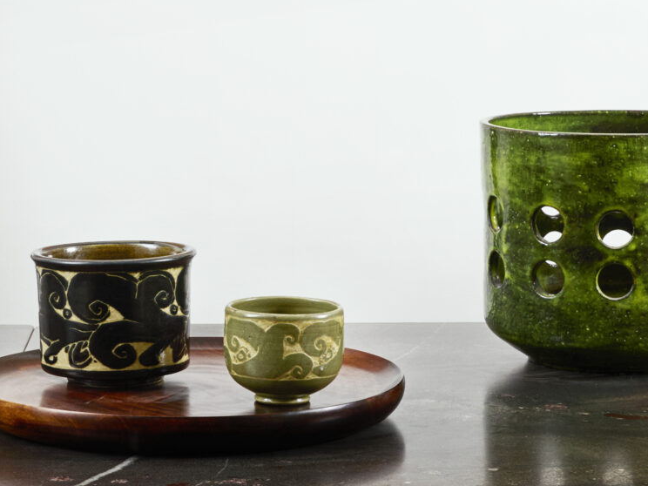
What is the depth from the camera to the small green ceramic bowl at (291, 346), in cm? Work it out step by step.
Edges: (223, 352), (344, 352)
Real span across the view ~ 9.6 cm
Span in the image = 344 - 223 = 121 px
Focal length ~ 1810 px
Depth = focal length * real span / span in the image = 1810 * 9.6 / 121 = 143.6 cm
